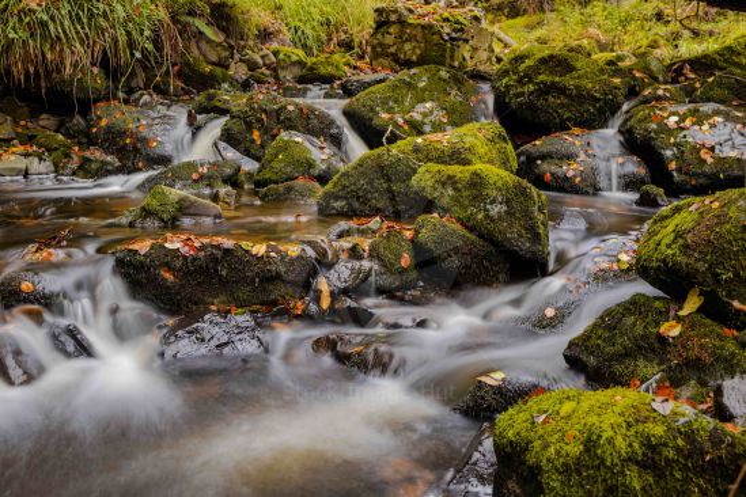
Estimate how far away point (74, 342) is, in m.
4.15
